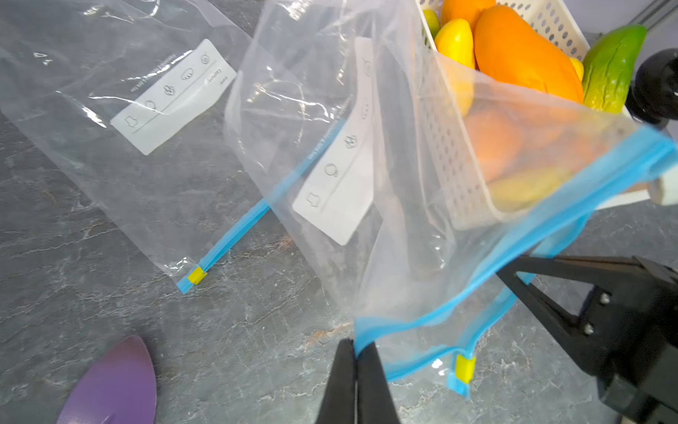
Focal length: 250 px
(1) Camera distance of the spot at (618, 395)?
Options: 8.8 inches | 4.7 inches
Solution: 4.7 inches
(2) What's the distance from my viewpoint to the spot at (141, 1)?
Options: 3.9 inches | 14.3 inches | 2.0 inches | 7.4 inches
Solution: 14.3 inches
(3) Estimate depth: the spot at (70, 187).
Options: 50.9 inches | 5.1 inches | 11.0 inches | 23.6 inches
Solution: 11.0 inches
(4) how far away is the spot at (539, 421) from the camera in this shot
Options: 10.5 inches | 6.2 inches
Solution: 10.5 inches
(5) i need the depth for the spot at (132, 141)
Options: 18.1 inches | 27.7 inches | 11.8 inches | 42.4 inches
Solution: 11.8 inches
(6) How far is the spot at (141, 1) away from the spot at (618, 395)?
Options: 23.5 inches | 36.4 inches | 56.4 inches | 15.2 inches
Solution: 23.5 inches
